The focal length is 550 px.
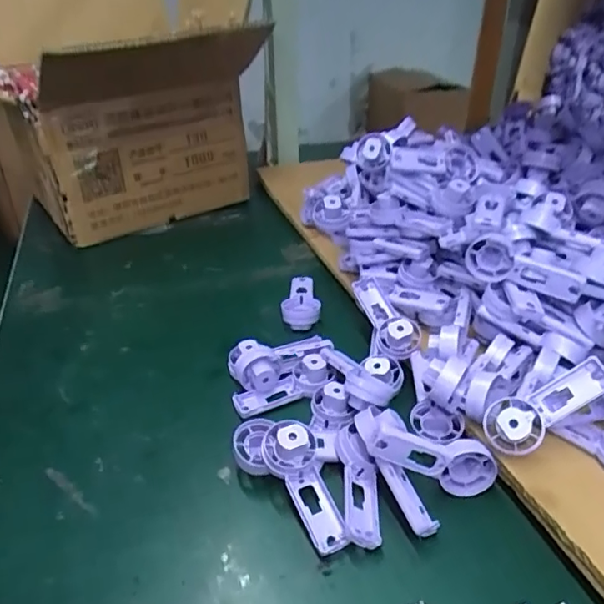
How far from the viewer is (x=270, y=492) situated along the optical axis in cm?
39.8

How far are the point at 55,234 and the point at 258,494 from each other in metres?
0.554

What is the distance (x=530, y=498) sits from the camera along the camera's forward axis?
35.7 centimetres

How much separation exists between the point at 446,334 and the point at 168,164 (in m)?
0.505

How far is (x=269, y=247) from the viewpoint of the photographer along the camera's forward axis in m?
0.742

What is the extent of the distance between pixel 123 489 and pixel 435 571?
225mm

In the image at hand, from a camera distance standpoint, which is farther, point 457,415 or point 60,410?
point 60,410

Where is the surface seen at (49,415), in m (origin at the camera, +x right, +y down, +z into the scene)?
(-0.220, 0.098, 0.475)

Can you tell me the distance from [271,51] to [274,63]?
0.037 meters

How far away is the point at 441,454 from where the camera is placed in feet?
1.221

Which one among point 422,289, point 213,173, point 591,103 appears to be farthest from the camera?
point 591,103

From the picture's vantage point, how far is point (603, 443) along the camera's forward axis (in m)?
0.383

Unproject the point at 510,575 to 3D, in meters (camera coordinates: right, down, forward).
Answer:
(0.127, 0.167, 0.333)

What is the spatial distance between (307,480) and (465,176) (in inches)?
14.01

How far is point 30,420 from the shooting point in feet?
1.540

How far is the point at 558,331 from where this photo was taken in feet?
1.465

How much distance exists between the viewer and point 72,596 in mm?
340

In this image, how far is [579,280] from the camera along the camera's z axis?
1.426 ft

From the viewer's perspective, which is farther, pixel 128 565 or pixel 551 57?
pixel 551 57

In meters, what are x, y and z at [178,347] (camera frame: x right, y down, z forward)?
(-0.126, 0.046, 0.556)

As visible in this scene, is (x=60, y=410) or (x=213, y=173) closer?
(x=60, y=410)

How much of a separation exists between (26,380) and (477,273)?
42.9 cm

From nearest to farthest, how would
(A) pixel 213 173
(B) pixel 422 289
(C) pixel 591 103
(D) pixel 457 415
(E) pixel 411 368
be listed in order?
(D) pixel 457 415 → (E) pixel 411 368 → (B) pixel 422 289 → (A) pixel 213 173 → (C) pixel 591 103
